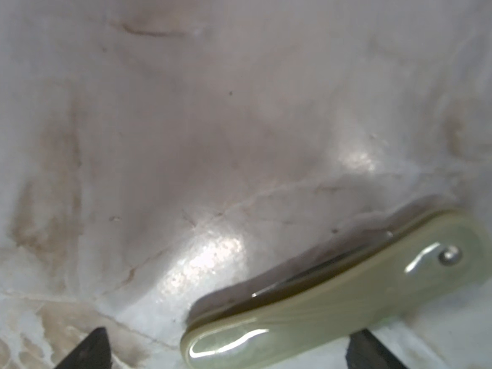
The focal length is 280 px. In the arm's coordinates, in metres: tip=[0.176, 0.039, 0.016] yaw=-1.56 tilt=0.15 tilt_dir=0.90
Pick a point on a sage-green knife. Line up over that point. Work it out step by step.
Sage-green knife: pixel (335, 305)
Going straight down, the gripper lands at: (233, 341)
Error right in the image ≈ 0.031 m
Error up in the image ≈ 0.018 m
Image right, in the arm's axes = (cos(yaw), sin(yaw)) = (cos(-1.56), sin(-1.56)) = (0.011, -1.000)
Image up, in the arm's axes = (-sin(yaw), cos(yaw)) = (1.000, 0.011)
Move = error right × image right + error up × image up = 0.031 × (0.011, -1.000) + 0.018 × (1.000, 0.011) = (0.018, -0.031) m
Target = tip + move = (0.176, 0.039) + (0.018, -0.031) = (0.194, 0.008) m
Length of the move = √(0.018² + (-0.031)²) = 0.036 m
Already lined up (within 0.02 m)? 0.036 ≥ 0.02, so no
